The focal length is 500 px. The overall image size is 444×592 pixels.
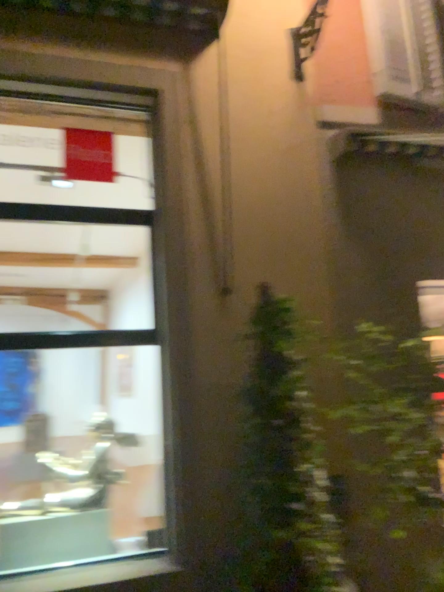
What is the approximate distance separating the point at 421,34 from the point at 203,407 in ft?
10.8

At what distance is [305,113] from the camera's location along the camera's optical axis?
3.80 m

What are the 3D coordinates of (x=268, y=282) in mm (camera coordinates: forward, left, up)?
(3410, -324, 51)

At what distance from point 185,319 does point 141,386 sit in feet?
1.70

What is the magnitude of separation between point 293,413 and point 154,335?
1009mm

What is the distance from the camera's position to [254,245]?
346cm

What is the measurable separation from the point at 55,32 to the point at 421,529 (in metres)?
4.07

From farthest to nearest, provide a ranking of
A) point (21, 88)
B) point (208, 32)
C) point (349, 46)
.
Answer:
point (349, 46) → point (208, 32) → point (21, 88)

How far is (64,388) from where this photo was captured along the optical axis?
3.11 m

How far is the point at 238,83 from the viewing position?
3.74 m

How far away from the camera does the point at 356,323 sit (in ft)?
11.9

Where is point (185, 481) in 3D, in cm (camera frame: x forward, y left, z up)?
(305, 22, -117)

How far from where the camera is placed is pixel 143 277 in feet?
10.7

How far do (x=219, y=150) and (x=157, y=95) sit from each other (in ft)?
1.96

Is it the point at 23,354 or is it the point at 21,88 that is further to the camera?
the point at 21,88

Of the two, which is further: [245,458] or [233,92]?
[233,92]

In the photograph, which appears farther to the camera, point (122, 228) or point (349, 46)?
point (349, 46)

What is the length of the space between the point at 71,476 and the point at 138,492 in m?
0.45

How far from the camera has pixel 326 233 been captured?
144 inches

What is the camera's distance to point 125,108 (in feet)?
11.6

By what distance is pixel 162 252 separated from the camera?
334 cm

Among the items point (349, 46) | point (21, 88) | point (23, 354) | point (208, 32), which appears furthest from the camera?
point (349, 46)

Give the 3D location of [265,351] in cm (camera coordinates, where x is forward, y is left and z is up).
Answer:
(310, -28, -39)
